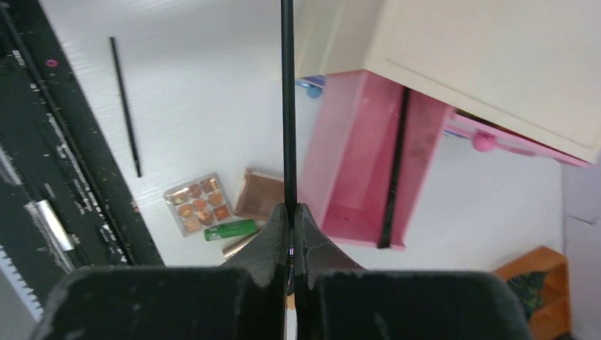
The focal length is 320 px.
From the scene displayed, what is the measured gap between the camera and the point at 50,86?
0.356m

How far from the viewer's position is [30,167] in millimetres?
359

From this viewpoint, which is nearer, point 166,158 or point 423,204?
point 166,158

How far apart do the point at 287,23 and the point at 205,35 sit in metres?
0.296

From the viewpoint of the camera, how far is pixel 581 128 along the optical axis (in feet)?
0.839

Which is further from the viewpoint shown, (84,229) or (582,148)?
(84,229)

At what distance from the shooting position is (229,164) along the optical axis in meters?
0.426

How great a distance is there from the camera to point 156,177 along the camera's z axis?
15.87 inches

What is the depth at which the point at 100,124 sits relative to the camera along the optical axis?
0.373 m

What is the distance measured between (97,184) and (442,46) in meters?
0.398

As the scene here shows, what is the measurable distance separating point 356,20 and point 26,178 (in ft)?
1.300

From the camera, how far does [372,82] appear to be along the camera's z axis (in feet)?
0.908

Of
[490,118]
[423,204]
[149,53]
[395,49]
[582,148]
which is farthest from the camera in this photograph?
[423,204]

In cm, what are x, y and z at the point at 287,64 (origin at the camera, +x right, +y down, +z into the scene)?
(-0.5, -4.3, 13.1)

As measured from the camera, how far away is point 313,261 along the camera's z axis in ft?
0.262

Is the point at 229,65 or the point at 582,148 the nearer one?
the point at 582,148

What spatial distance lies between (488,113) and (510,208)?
0.449 metres

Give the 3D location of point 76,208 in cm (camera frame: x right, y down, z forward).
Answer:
(-27.4, 4.7, 38.4)

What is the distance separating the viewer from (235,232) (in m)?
0.435

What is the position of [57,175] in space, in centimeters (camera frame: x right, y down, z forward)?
(-28.7, 0.7, 37.0)

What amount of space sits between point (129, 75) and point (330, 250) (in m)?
0.373

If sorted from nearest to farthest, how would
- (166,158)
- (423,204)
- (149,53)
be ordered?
(149,53), (166,158), (423,204)

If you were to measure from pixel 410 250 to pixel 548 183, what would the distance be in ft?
0.978
